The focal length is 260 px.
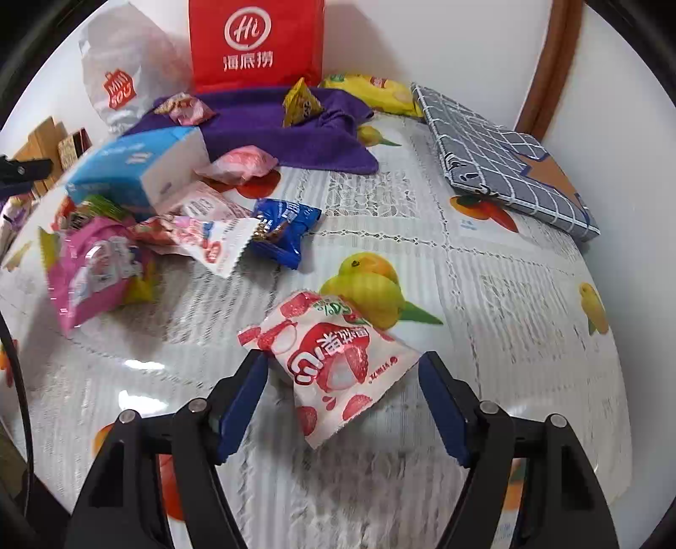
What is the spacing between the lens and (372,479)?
0.100 meters

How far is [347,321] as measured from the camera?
0.125 metres

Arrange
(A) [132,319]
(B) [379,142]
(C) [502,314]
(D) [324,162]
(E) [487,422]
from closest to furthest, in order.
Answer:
(E) [487,422] < (A) [132,319] < (C) [502,314] < (D) [324,162] < (B) [379,142]

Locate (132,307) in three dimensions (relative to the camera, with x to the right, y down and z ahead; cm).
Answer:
(-14.5, 1.4, 13.4)

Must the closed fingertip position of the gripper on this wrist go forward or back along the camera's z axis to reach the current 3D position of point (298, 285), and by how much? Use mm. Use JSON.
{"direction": "forward", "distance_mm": 31}

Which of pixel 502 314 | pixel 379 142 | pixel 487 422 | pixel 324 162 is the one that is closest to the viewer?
pixel 487 422

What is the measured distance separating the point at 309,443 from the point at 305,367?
0.116 feet

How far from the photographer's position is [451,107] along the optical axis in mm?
381

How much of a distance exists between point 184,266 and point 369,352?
0.138 meters

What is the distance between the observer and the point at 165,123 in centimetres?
28.7

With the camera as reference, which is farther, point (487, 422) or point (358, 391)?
point (358, 391)

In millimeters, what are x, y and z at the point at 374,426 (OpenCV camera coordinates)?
(15, 69, 116)

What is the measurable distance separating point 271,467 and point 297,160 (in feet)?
0.815

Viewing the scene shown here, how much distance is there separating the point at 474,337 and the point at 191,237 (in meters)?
0.188

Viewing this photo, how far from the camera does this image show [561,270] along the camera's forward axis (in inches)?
7.90

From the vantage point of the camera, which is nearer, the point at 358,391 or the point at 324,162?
the point at 358,391

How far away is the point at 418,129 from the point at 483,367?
351 mm

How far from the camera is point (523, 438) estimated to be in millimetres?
57

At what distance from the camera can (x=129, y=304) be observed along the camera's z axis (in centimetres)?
13.5

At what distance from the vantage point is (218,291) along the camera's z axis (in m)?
0.151

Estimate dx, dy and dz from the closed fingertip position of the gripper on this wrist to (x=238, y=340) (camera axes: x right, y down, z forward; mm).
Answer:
(-59, -7, 3)

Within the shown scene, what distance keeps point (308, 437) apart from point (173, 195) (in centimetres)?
20.9

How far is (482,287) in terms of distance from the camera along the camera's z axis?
0.173m

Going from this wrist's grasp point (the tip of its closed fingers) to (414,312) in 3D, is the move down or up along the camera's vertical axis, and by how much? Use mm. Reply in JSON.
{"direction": "up", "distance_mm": 21}

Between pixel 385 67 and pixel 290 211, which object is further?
pixel 385 67

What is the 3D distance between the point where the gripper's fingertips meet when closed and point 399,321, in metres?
0.042

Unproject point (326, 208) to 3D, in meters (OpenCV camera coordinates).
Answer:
(-0.014, -0.064, 0.204)
